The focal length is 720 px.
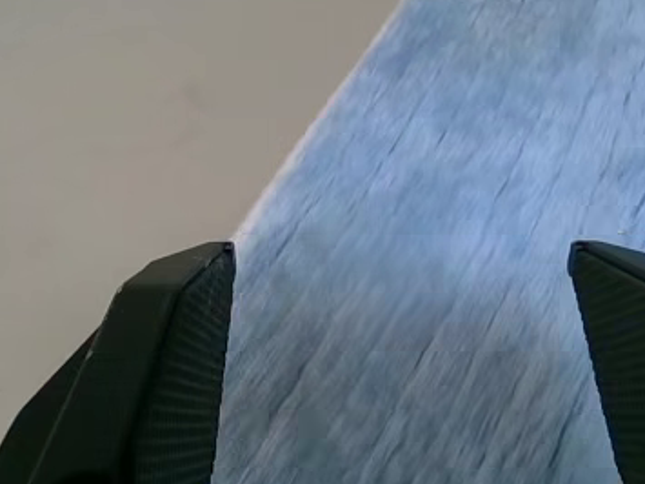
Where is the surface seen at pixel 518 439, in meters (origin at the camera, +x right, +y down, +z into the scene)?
(0.031, 0.031, 0.115)

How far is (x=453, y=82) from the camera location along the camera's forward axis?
0.18 m

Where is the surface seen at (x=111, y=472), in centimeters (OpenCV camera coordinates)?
(-1.8, 1.9, 6.1)

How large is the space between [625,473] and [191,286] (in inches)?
2.21

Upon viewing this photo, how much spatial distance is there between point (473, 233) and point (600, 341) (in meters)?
0.06

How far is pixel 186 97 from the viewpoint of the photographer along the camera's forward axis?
24.5 centimetres

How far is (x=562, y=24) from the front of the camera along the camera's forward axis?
19.1 cm

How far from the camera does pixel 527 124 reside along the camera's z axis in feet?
0.55

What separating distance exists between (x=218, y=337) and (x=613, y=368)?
0.05m

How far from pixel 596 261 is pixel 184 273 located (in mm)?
55

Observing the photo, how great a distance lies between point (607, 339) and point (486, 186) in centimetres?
7.0

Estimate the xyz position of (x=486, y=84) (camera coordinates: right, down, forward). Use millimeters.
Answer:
(41, -40, 179)

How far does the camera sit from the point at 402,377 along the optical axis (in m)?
0.13

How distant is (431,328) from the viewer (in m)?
0.14

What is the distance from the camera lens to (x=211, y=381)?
0.293ft

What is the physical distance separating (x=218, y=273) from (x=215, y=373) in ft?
0.04

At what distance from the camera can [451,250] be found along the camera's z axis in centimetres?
15.0

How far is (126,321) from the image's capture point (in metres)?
0.07
